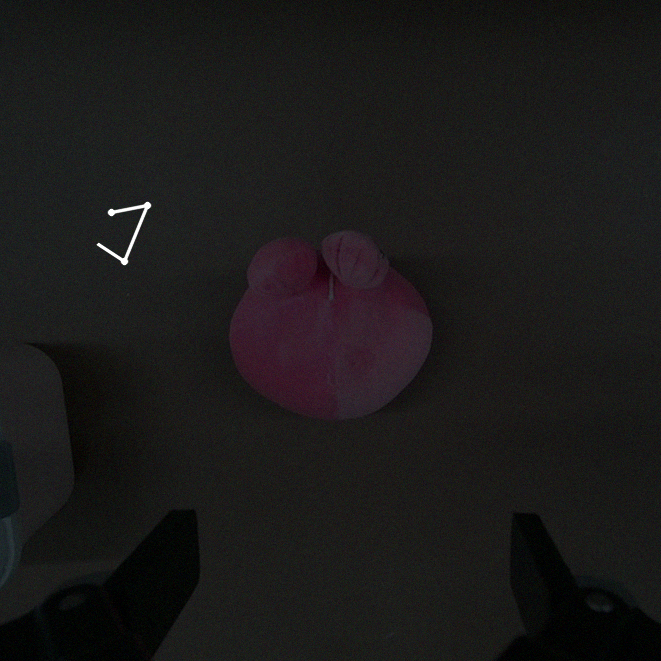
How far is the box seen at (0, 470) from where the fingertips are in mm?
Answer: Approximately 421 mm.
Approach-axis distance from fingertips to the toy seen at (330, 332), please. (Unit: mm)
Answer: Approximately 284 mm.
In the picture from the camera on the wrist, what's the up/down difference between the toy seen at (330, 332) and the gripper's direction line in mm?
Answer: Up: 27 mm.
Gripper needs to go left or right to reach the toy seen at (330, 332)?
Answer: Left.
